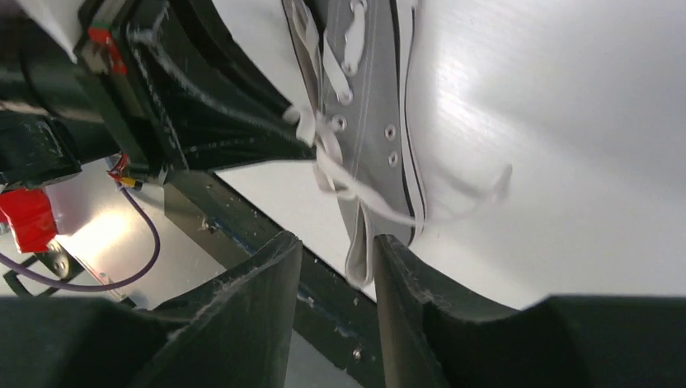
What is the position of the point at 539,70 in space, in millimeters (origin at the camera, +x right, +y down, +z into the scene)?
(110, -69, 197)

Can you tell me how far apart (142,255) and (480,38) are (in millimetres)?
656

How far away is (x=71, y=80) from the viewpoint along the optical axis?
0.158 meters

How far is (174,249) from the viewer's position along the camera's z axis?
1.793 ft

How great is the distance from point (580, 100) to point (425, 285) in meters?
0.169

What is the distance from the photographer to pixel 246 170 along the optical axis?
37.2cm

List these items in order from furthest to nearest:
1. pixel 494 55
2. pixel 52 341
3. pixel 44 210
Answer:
1. pixel 44 210
2. pixel 494 55
3. pixel 52 341

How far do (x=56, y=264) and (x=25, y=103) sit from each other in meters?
1.343

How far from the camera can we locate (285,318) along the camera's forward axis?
0.374ft

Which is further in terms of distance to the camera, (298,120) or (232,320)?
(298,120)

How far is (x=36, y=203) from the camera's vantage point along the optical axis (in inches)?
32.11

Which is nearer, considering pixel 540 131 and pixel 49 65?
pixel 49 65

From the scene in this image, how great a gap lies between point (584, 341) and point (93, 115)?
0.680 ft

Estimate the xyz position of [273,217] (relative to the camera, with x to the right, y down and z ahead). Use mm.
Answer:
(-74, 25, 381)

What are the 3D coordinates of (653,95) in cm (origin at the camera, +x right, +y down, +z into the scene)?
(15.4, -4.9, 17.5)

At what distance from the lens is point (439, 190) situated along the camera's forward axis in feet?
0.857

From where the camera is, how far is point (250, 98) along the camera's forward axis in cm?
18.6

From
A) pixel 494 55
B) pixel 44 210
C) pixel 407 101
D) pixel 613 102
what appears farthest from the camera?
pixel 44 210

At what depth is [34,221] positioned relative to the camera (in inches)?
32.53

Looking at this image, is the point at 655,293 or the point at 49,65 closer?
the point at 49,65

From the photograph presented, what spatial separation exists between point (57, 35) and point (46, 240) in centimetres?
99.9

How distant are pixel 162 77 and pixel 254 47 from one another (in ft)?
0.540

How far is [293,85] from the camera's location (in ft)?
0.960
